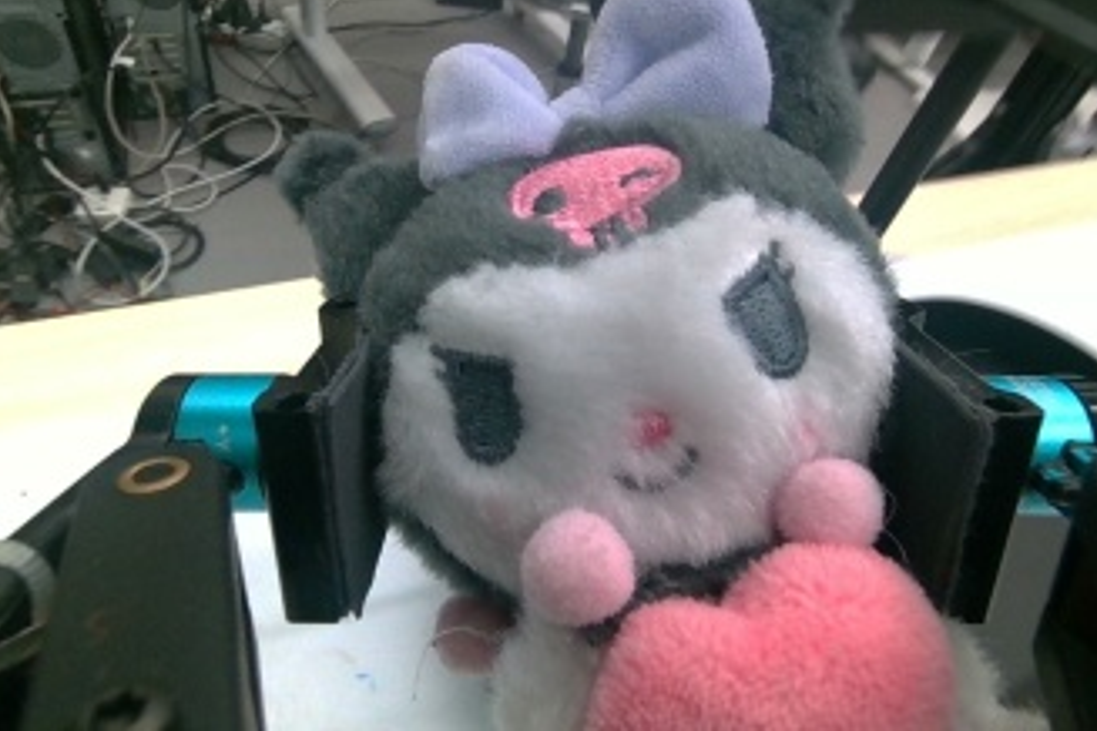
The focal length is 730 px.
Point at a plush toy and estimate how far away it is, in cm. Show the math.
Position in the image: (608, 269)
Edge pixels: (383, 390), (892, 322)
Apparent span = √((892 - 383)² + (390 - 322)²) = 514 px
Physical span ≈ 5.9 cm
Depth = focal length × physical span / apparent span = 730 × 5.9 / 514 = 8.4 cm
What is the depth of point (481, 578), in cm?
8.4
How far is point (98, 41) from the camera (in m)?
1.193
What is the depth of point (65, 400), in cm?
26.4
